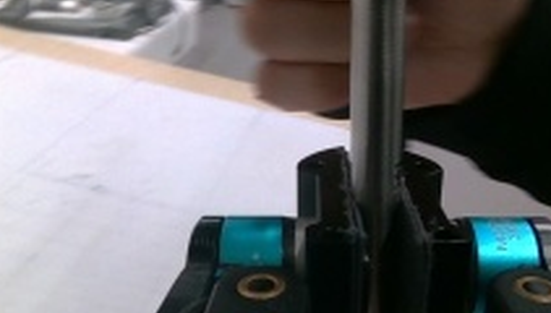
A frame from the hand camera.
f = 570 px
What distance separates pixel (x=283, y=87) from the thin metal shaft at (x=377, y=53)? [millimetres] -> Close to 105 mm.
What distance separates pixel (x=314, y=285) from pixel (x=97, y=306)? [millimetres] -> Close to 245 mm.
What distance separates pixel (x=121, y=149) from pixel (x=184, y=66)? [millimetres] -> Close to 2055 mm.
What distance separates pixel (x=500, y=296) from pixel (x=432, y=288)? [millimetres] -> Close to 11 mm.
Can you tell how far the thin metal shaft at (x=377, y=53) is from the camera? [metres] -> That's 0.085 m.
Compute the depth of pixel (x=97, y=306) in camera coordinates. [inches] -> The camera is 11.7 in from pixel (x=97, y=306).
